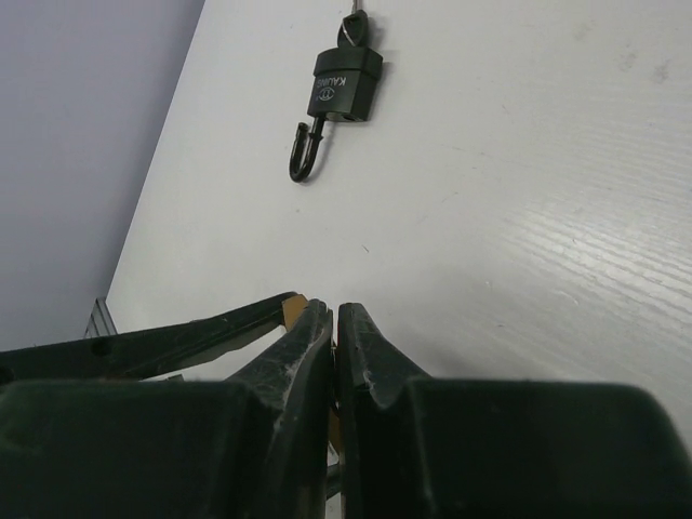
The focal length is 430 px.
The z-distance from the camera to the padlock at (346, 87) is 30.2 centimeters.
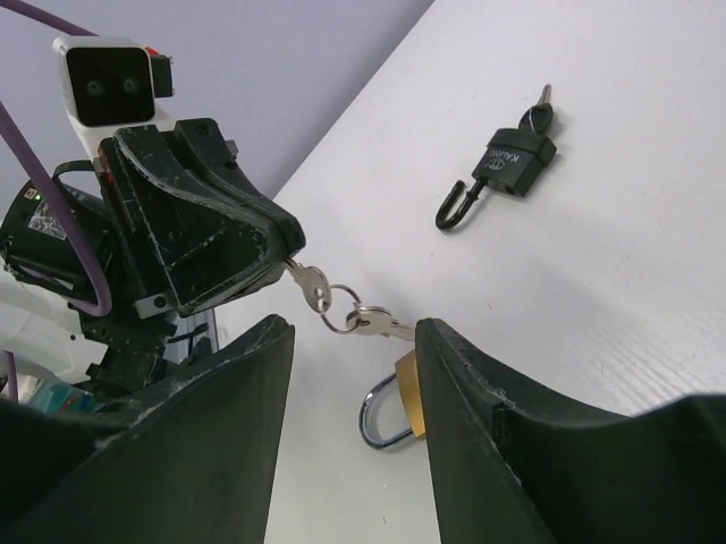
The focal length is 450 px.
The z-distance from the camera to the point at (610, 31) is 39.1 centimeters.
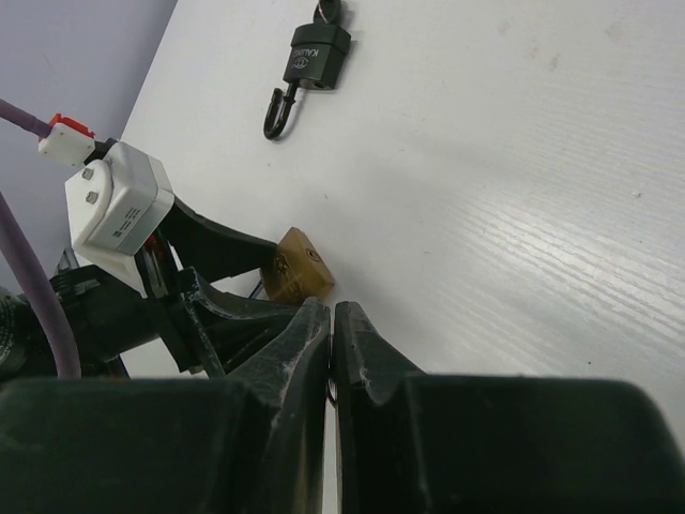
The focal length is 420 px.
The z-distance from the camera to the black padlock at (310, 59) is 35.4 centimeters.
